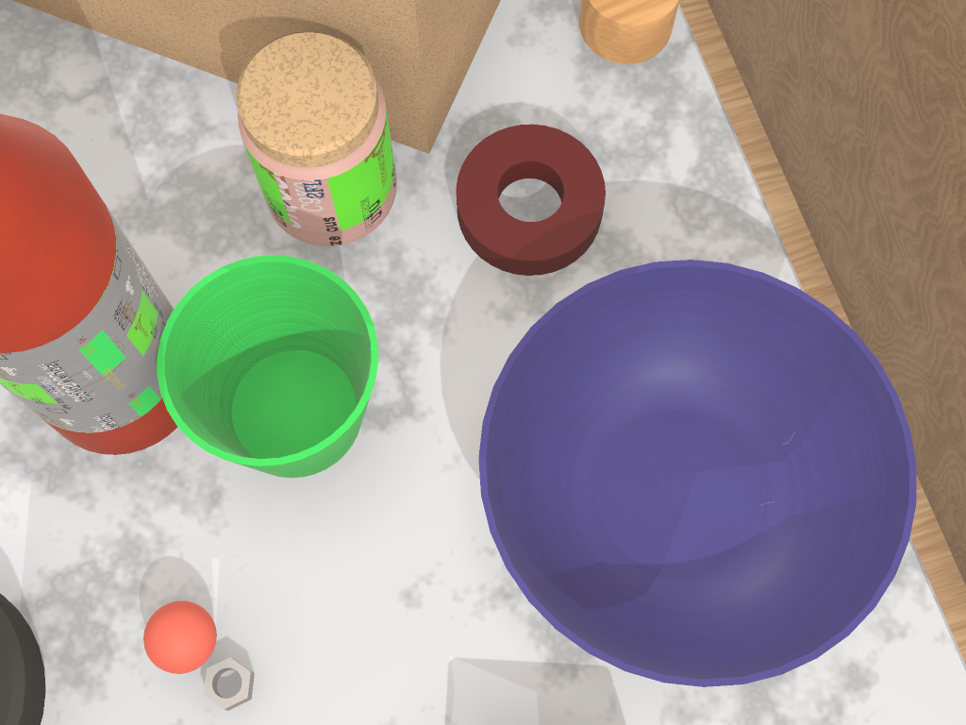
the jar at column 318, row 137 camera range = 0.558 metres
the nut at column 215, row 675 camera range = 0.579 metres
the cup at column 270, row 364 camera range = 0.627 metres
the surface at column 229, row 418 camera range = 0.616 metres
